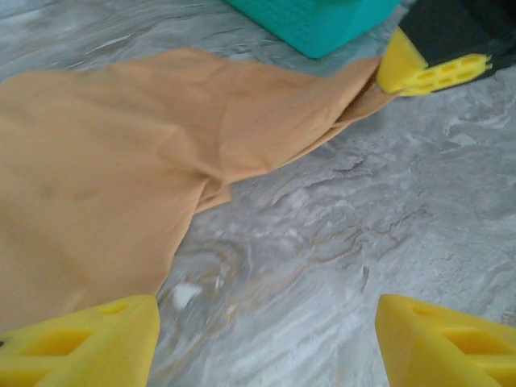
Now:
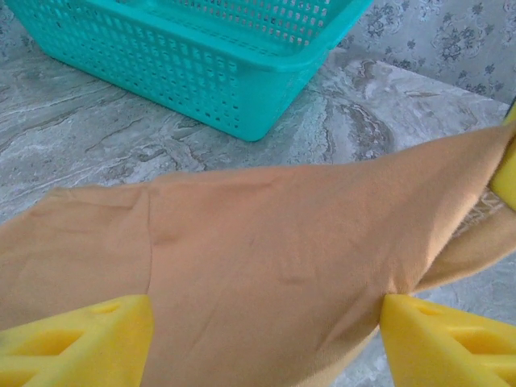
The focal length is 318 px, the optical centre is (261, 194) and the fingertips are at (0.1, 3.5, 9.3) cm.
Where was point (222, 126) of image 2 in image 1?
[295, 42]
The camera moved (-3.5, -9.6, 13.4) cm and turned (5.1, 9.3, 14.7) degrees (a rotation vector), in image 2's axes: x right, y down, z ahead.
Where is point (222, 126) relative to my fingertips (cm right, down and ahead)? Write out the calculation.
In image 1: (295, 42)
Lens distortion: small
With the camera's turn undone = (295, 42) rotated by (-5.1, -9.3, -14.7) degrees = (209, 77)
Parallax in y = 77 - 126 = -49 px
Pixels from centre = 77 - 194 = -117 px
Depth = (focal length * move down - pixels from centre * move ahead) / parallax = (318 * (-9.6) - (-117) * 13.4) / (-49) = (-3052.8 - (-1567.8)) / (-49) = -1485 / (-49) = 30.3 cm
Right of the camera = (x - centre x) * depth / focal length = (222 - 261) * 30.3 / 318 = -3.7 cm
Down from the camera = (y - centre y) * depth / focal length = (126 - 194) * 30.3 / 318 = -6.5 cm
Offset = (right, down, depth) - fingertips = (-3.7, -6.5, 30.3) - (0.1, 3.5, 9.3) = (-3.8, -10.0, 21.0) cm
Is that point where the fingertips would close? no
